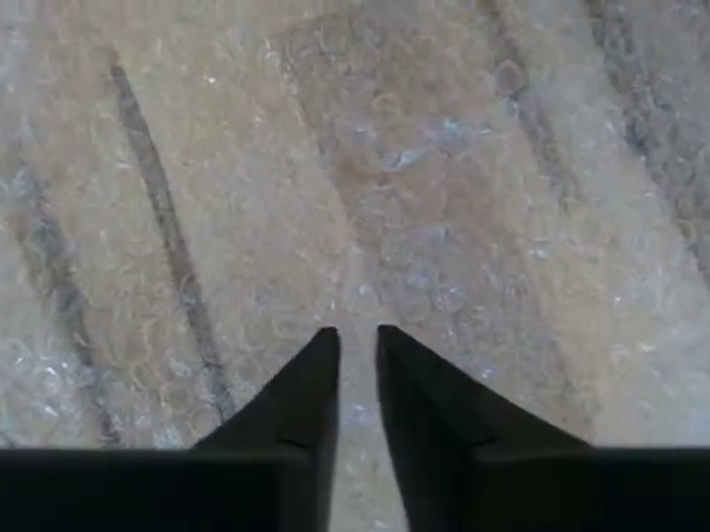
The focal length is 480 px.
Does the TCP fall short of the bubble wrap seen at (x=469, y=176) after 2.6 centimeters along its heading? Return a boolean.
true
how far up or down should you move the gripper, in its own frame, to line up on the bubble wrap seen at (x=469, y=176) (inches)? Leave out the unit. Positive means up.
1.2
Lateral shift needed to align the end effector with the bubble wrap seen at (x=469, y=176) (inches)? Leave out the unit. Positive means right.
1.4
